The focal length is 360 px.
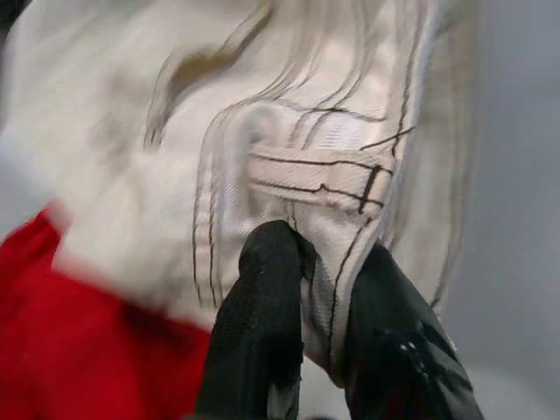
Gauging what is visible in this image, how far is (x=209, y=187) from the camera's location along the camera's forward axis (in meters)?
0.105

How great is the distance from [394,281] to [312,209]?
24 mm

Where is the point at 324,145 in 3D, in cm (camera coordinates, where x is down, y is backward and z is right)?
(-1.9, -10.0, 1.2)

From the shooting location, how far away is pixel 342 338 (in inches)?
2.60

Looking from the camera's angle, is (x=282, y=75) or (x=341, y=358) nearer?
(x=341, y=358)

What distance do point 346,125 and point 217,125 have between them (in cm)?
3.8

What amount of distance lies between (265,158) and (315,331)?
45mm

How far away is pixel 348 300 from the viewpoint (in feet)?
0.220

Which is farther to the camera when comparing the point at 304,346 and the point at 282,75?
the point at 282,75

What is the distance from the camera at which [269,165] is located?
3.61 inches

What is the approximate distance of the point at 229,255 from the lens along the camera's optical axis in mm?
102

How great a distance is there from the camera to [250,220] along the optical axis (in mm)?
98

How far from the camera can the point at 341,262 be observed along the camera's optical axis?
0.068 meters

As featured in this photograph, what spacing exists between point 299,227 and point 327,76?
0.062m

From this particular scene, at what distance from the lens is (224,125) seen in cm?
10.5

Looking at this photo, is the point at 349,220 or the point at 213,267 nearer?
the point at 349,220

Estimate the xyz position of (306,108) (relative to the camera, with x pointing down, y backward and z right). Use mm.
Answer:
(-32, -110, 8)

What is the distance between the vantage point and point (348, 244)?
0.068 m

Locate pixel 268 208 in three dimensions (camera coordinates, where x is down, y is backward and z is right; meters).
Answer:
(-0.001, -0.094, -0.003)

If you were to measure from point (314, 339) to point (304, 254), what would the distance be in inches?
0.66

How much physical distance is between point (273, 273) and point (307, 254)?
1.2 cm
